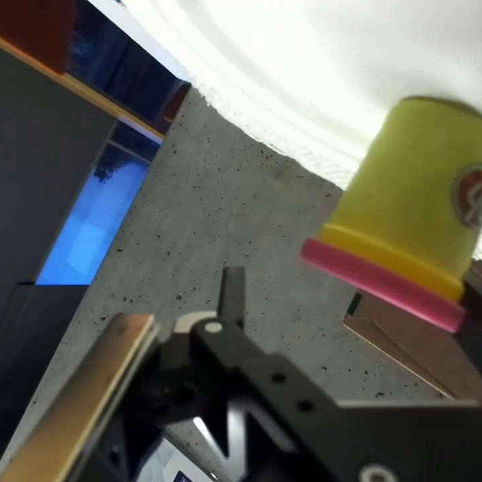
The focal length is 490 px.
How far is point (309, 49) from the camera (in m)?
0.15
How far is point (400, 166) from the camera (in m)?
0.13
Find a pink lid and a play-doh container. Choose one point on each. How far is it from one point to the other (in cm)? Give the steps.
Pink lid: at (383, 285), depth ≈ 12.4 cm
Play-doh container: at (414, 195), depth ≈ 12.9 cm
Gap in the image plane ≈ 2.5 cm
Depth gap = 12.9 − 12.4 = 0.5 cm
Straight-line distance = √(gap in the image plane² + depth gap²) = √(2.5² + 0.5²) = 2.5 cm
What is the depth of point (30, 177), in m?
2.56
